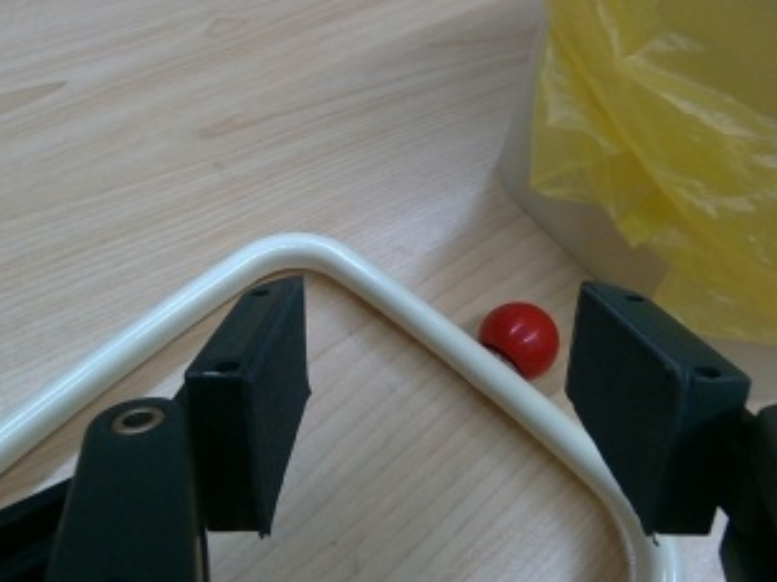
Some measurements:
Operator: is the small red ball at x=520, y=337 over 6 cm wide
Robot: No
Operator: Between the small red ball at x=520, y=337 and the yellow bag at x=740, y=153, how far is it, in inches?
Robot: 2.8
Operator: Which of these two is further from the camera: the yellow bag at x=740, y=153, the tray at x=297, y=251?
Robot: tray
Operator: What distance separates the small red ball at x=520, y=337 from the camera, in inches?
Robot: 6.5
